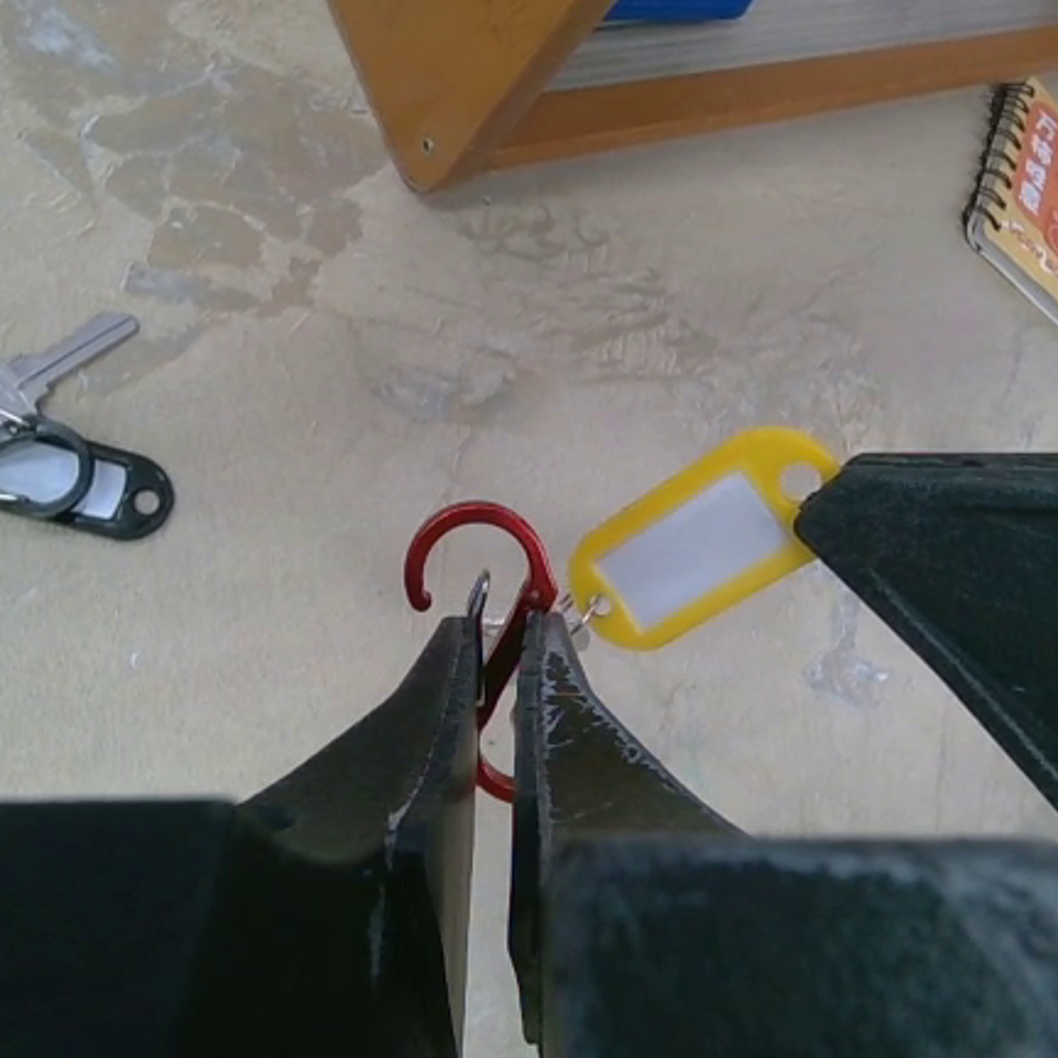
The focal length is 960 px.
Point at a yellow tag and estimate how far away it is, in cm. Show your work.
Pixel: (684, 554)
Endpoints: (674, 478), (743, 597)
Apparent span = √((743 - 674)² + (597 - 478)²) = 138 px
Actual span ≈ 2.1 cm
Distance = focal length × actual span / apparent span = 960 × 2.1 / 138 = 14.6 cm
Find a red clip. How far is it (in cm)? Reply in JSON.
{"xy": [537, 593], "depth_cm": 14.6}
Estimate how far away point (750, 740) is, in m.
0.304
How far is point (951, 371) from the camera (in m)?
0.391
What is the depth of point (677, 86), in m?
0.320
